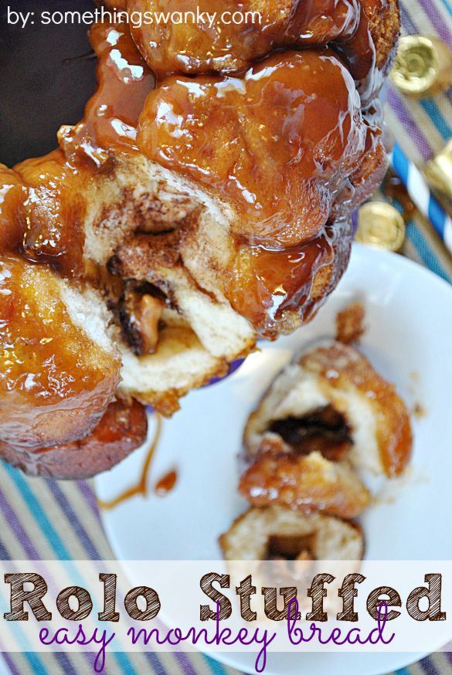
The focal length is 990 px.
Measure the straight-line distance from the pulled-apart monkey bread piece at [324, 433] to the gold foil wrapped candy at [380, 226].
8.1 cm
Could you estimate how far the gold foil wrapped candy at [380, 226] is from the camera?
36.9 cm
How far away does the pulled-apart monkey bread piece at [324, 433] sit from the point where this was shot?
37.2 cm
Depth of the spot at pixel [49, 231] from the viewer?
22.8 cm
